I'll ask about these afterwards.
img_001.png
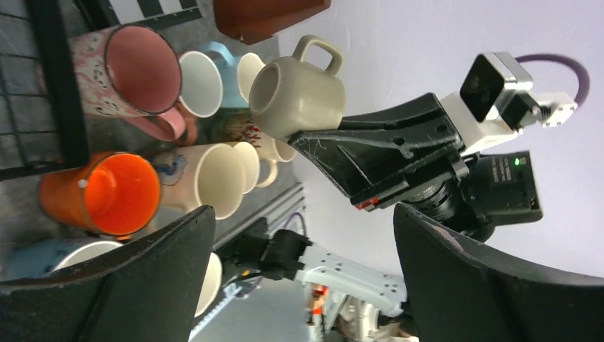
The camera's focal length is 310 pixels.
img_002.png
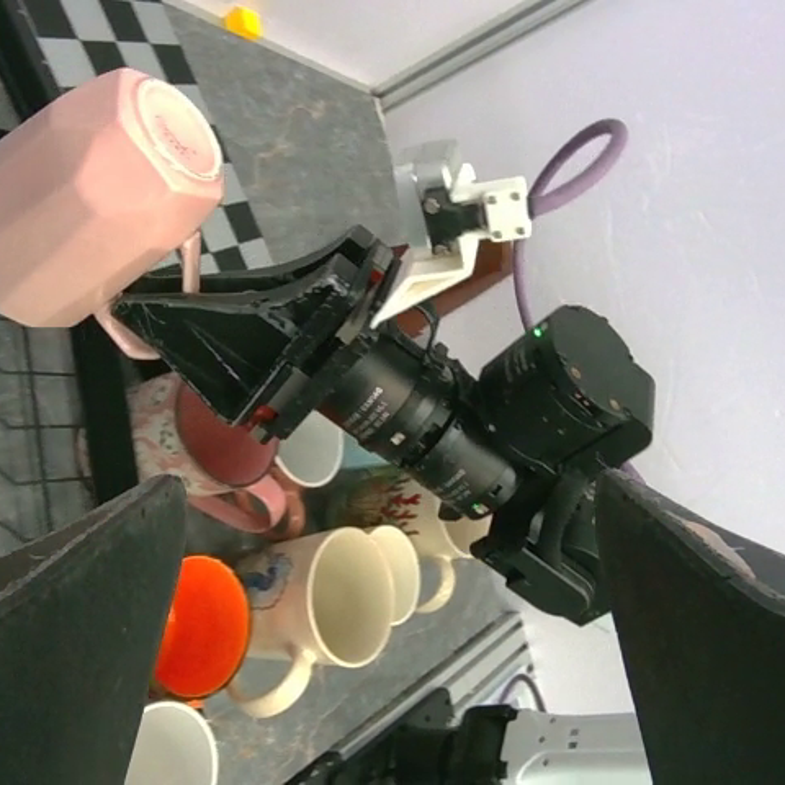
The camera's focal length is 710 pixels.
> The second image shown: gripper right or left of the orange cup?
Right
